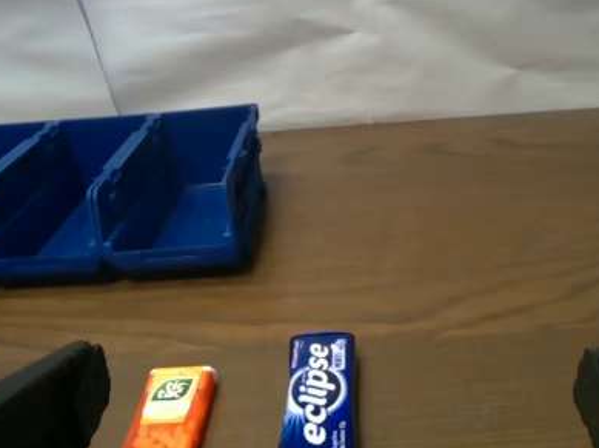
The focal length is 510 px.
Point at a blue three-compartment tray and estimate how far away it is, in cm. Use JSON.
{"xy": [26, 182], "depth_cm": 41.7}
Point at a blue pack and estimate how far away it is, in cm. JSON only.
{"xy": [321, 410], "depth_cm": 25.8}
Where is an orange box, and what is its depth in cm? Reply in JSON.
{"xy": [162, 442], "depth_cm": 25.2}
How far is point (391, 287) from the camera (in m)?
0.36
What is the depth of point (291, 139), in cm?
60.6
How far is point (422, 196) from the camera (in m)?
0.47
